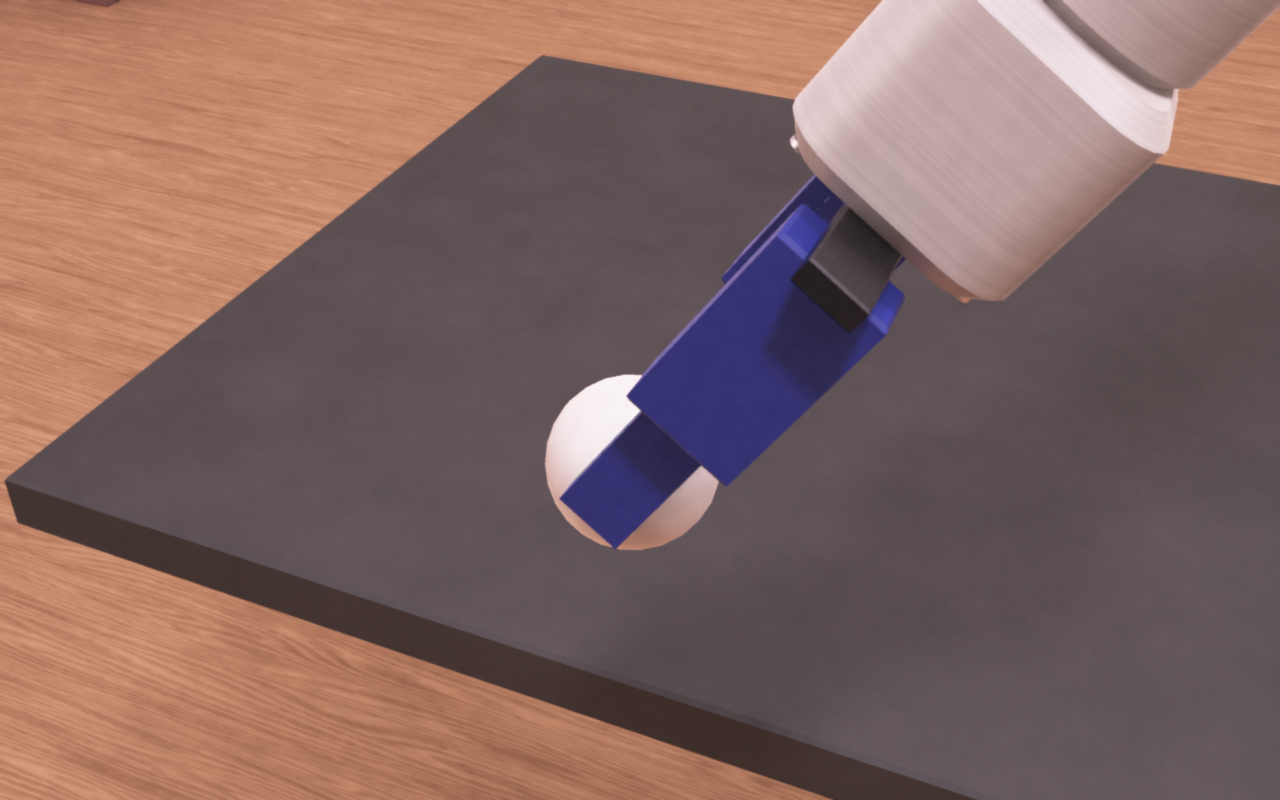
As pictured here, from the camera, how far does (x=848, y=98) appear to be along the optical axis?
0.919ft

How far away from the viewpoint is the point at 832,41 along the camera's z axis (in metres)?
2.860

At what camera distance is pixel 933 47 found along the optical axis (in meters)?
0.269

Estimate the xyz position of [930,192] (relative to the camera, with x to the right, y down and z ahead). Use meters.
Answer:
(0.051, -0.036, 0.280)

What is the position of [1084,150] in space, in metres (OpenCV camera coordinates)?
(0.075, -0.042, 0.268)

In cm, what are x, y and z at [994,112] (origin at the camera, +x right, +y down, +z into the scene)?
(6.0, -4.9, 27.0)

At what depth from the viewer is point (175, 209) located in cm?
238.3

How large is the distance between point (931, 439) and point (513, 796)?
81.9 centimetres

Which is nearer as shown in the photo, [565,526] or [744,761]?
[744,761]

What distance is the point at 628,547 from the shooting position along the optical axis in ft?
1.170

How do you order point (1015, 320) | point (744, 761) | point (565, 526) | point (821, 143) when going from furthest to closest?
point (1015, 320) > point (565, 526) > point (744, 761) > point (821, 143)

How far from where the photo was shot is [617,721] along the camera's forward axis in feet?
2.119

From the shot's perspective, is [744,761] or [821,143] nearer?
[821,143]

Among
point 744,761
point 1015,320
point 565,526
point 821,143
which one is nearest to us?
point 821,143

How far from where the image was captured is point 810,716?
0.613 metres

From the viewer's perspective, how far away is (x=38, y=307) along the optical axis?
216.1 centimetres

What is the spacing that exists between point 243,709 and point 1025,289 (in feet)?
3.199

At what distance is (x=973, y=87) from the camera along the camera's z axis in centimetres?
27.0

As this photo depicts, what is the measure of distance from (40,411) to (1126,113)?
6.184ft

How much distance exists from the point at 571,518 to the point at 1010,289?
0.115 m

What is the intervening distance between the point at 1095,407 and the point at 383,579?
352 mm

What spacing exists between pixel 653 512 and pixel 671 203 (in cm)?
62.1

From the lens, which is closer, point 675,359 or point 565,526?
point 675,359
